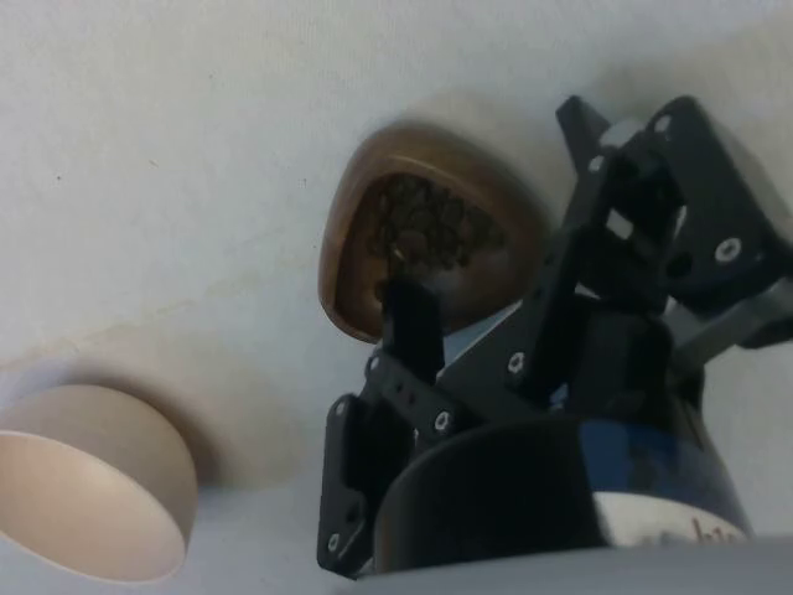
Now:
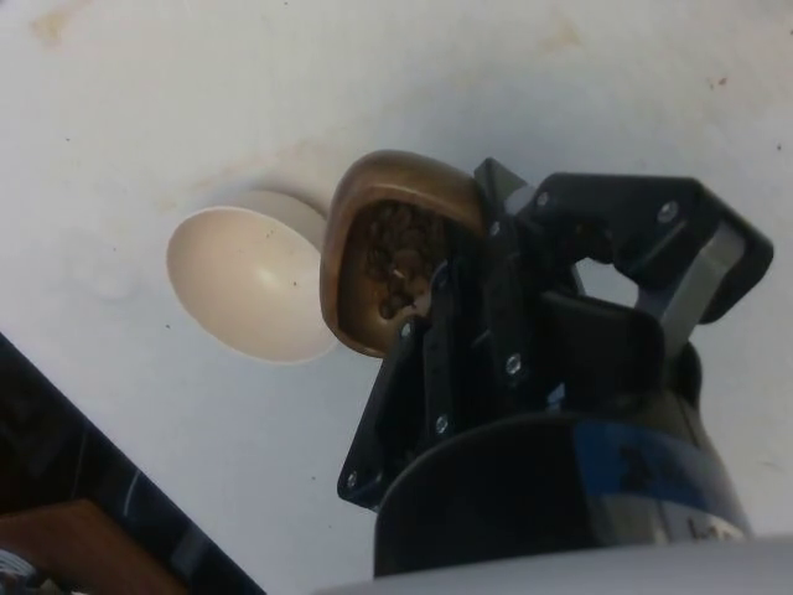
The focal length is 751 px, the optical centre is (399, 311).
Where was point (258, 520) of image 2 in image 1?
out of view
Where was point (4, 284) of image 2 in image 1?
out of view
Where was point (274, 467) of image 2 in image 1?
out of view
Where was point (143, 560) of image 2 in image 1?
out of view
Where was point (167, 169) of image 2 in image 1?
out of view
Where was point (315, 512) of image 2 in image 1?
out of view
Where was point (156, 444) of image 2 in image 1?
out of view
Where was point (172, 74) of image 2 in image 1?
out of view
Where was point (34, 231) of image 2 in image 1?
out of view
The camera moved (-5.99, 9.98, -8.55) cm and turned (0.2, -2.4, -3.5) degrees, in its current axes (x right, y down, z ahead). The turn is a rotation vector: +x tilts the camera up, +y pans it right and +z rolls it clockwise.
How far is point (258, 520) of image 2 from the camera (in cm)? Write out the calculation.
Same point in image 1: out of view, so can't triangulate
Depth ≈ 73.1 cm
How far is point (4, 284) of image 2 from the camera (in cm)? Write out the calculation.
Same point in image 1: out of view, so can't triangulate
Depth ≈ 61.4 cm
